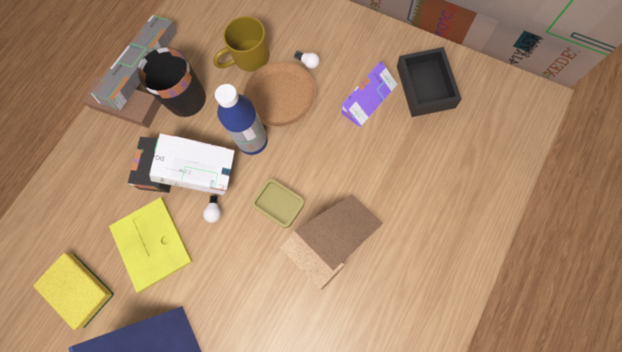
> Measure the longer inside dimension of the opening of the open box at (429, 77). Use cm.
9 cm
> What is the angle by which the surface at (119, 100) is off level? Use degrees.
90 degrees
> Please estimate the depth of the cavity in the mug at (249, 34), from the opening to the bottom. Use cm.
6 cm
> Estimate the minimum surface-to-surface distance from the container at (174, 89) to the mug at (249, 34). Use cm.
4 cm
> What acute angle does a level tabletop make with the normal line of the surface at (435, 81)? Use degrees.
90 degrees
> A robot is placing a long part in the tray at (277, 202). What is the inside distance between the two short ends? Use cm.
7 cm
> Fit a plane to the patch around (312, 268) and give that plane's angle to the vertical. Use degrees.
90 degrees
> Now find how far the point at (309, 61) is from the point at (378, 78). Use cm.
13 cm
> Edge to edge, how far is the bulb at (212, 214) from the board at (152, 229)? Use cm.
5 cm
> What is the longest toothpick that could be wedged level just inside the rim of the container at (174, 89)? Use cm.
8 cm
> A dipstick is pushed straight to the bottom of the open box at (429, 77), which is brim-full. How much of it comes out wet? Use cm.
3 cm
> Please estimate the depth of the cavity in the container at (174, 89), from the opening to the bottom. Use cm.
10 cm
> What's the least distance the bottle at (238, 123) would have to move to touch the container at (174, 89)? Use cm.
9 cm
